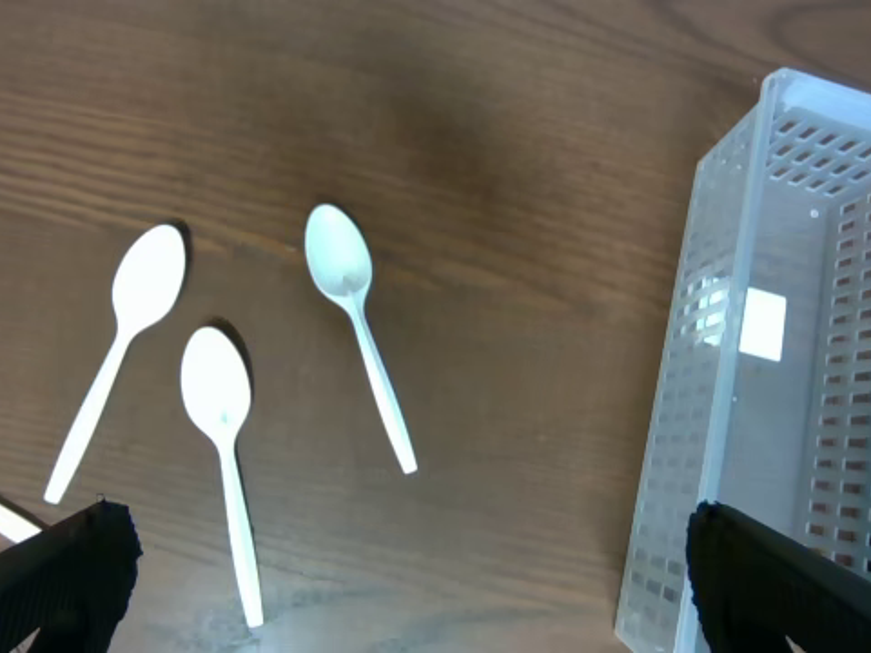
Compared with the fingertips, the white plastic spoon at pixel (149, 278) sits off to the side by 15.1 cm to the left.
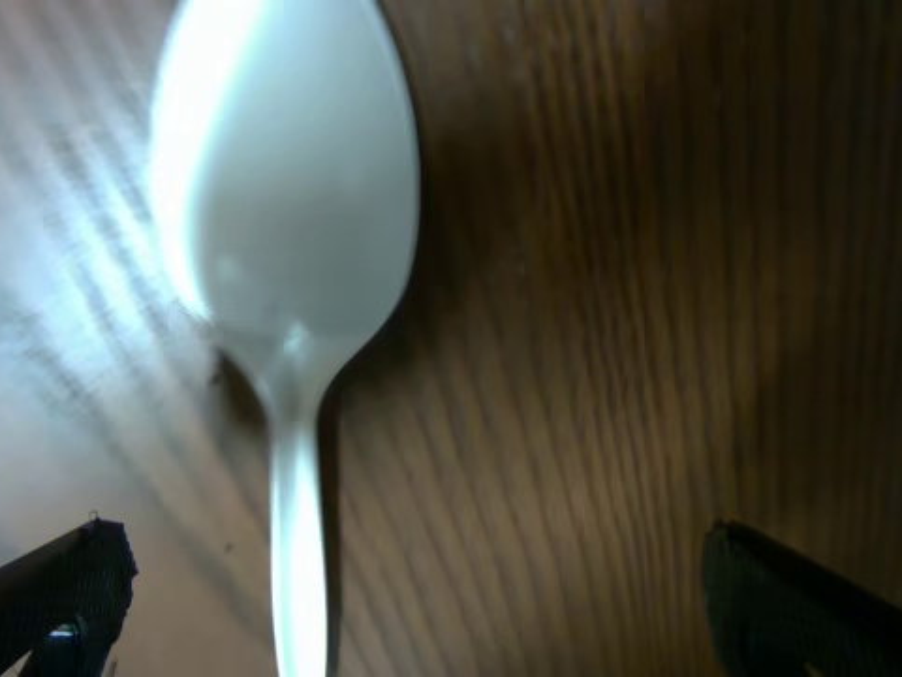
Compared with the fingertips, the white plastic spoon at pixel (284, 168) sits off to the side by 1.7 cm to the left.
